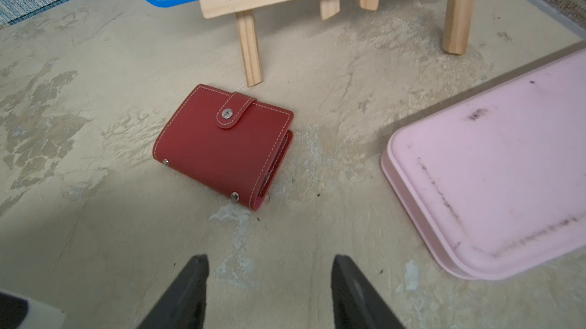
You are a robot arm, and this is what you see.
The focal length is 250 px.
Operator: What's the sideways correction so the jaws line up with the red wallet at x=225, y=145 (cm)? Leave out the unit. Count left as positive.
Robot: 3.8
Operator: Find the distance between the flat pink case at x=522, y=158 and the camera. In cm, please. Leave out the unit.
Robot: 14.8
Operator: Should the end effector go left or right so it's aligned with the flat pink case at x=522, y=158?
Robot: right
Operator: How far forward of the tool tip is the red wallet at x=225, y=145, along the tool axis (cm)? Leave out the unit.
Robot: 11.7
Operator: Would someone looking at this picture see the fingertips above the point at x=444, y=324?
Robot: yes
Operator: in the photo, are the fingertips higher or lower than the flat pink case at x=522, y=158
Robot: lower
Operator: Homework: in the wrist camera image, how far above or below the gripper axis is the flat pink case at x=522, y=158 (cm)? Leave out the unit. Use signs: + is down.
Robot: -0.7
